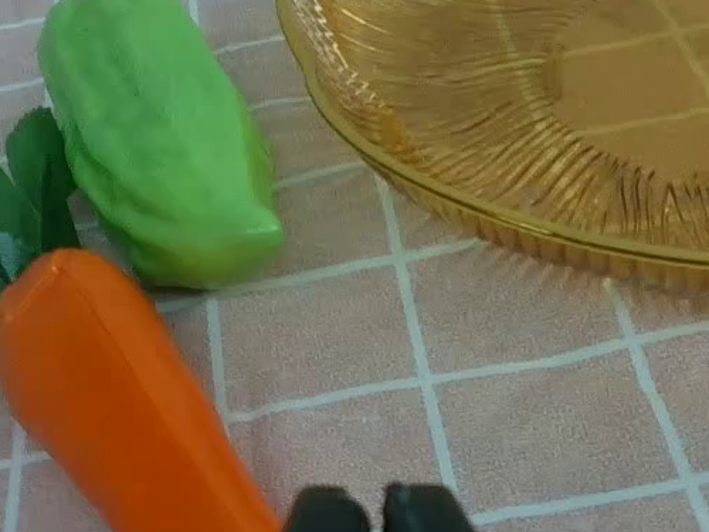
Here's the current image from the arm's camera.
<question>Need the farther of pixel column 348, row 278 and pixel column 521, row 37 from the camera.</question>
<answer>Pixel column 521, row 37 is the more distant one.</answer>
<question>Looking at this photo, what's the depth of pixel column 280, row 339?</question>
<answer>Maybe 30.7 centimeters.</answer>
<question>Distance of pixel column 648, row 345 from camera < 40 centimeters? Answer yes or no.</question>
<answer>Yes.</answer>
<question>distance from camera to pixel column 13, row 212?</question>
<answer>Maybe 30.5 centimeters.</answer>
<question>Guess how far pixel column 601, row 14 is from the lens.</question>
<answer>I'd say 38.3 centimeters.</answer>
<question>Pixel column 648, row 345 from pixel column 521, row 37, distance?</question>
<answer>Roughly 12.5 centimeters.</answer>
